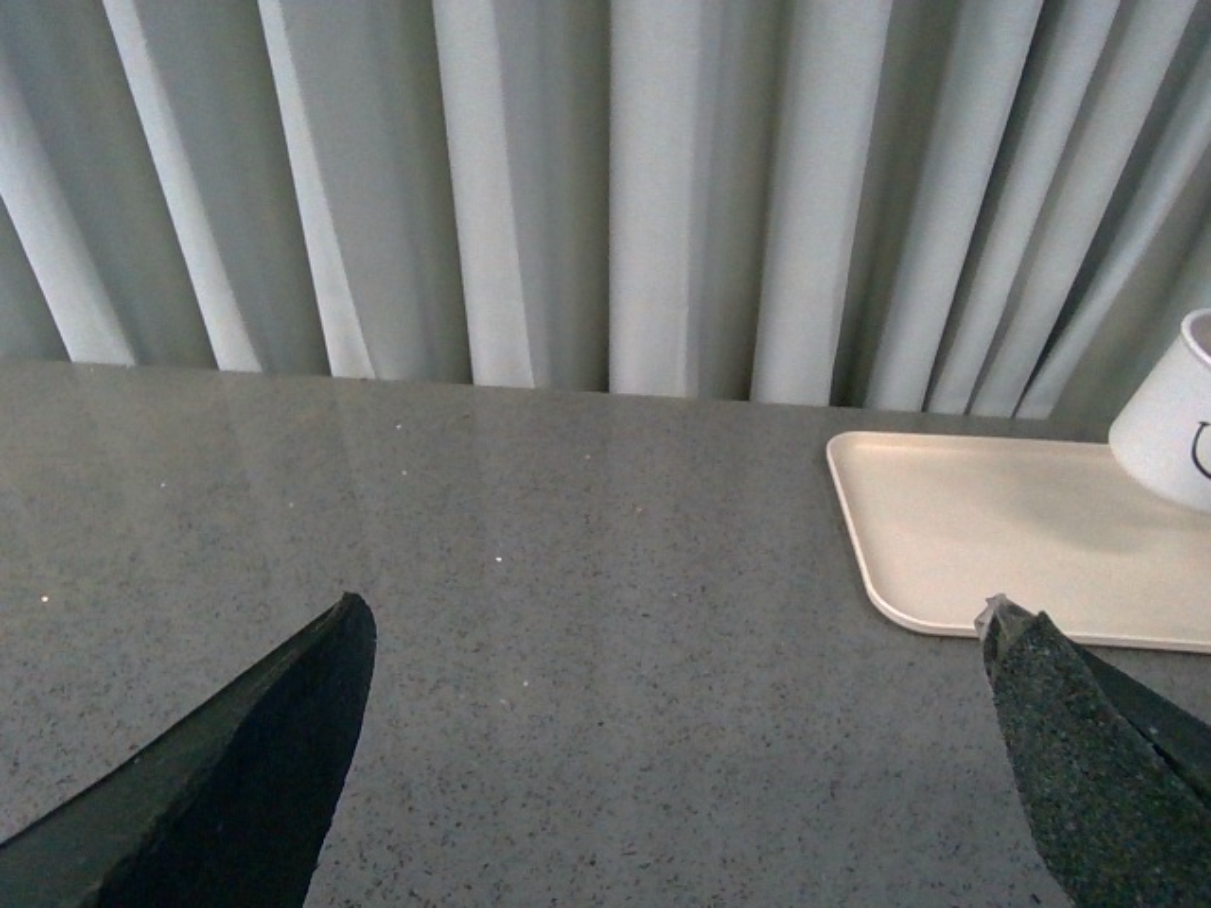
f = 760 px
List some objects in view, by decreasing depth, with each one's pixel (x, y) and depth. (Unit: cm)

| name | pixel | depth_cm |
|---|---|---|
| gray curtain | [982, 207] | 57.5 |
| beige tray | [939, 526] | 52.7 |
| white mug | [1162, 436] | 40.8 |

